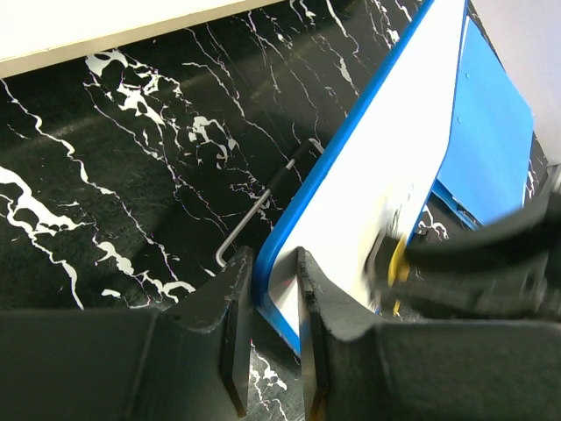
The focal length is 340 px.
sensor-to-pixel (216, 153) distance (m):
0.28
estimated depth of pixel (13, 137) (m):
0.21
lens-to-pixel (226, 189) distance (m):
0.28
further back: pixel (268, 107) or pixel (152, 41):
pixel (268, 107)
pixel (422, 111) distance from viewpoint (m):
0.25
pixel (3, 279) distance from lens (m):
0.19
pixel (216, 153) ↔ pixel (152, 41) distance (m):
0.10
